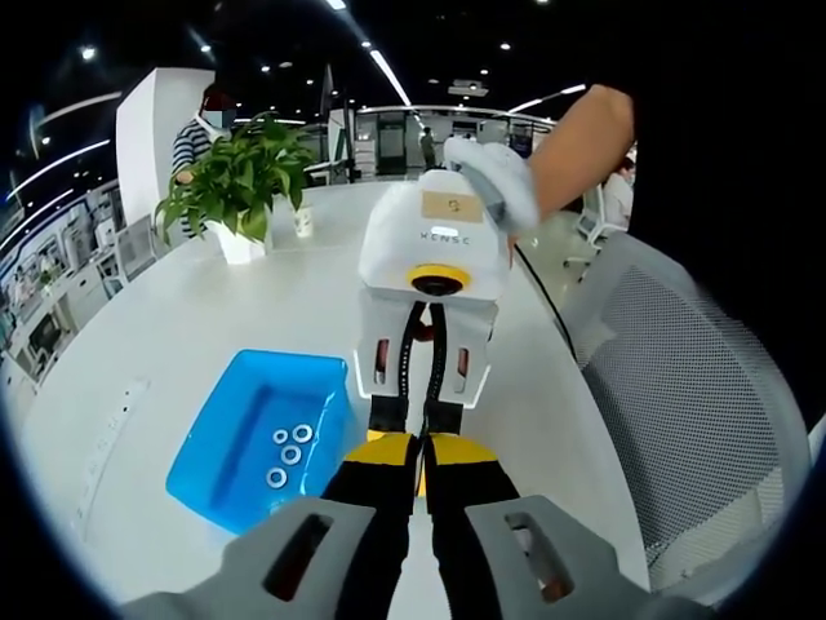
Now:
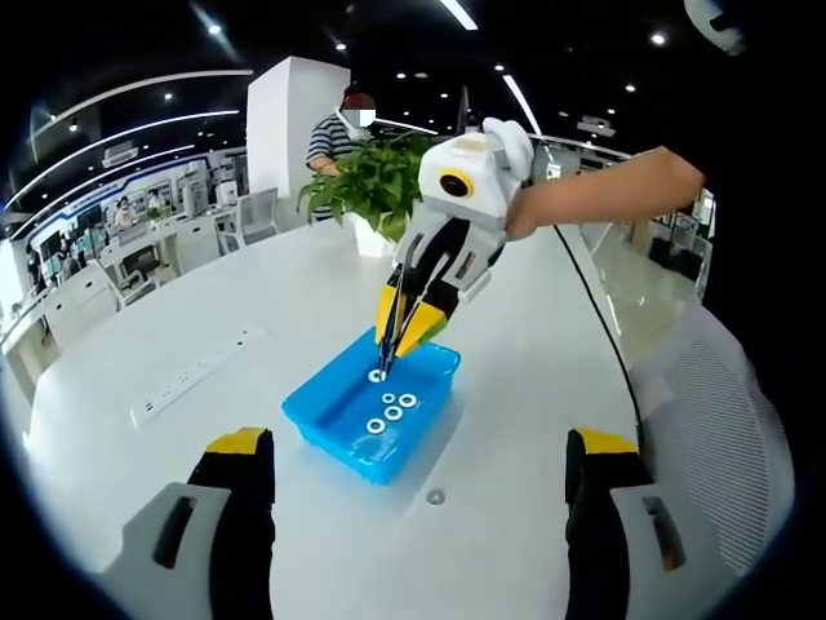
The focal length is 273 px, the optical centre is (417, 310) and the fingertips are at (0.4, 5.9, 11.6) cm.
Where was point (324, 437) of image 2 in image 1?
[225, 512]
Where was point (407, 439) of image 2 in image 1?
[313, 486]
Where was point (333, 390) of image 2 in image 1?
[220, 443]
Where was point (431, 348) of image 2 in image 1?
[312, 359]
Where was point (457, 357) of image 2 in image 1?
[343, 363]
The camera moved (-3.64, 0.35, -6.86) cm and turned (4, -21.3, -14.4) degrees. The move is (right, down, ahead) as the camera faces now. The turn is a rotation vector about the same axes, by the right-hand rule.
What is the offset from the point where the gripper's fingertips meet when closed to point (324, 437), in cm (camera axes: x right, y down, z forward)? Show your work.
Same point in image 1: (225, 512)
Lens distortion: too large to triangulate
Depth by eye ≈ 20.4 cm
Right of the camera ≈ -7.9 cm
Down from the camera ≈ 10.8 cm
From the fingertips = (right, down, depth) − fingertips = (-7.9, 10.8, 20.4) − (0.4, 5.9, 11.6) = (-8.3, 4.9, 8.8) cm
Between the fingers? no
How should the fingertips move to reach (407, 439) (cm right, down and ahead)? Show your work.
Same point in image 1: (313, 486)
Lens distortion: too large to triangulate
Depth by eye ≈ 22.2 cm
Right of the camera ≈ -0.9 cm
Down from the camera ≈ 11.5 cm
From the fingertips = (right, down, depth) − fingertips = (-0.9, 11.5, 22.2) − (0.4, 5.9, 11.6) = (-1.3, 5.6, 10.6) cm
Between the fingers? no
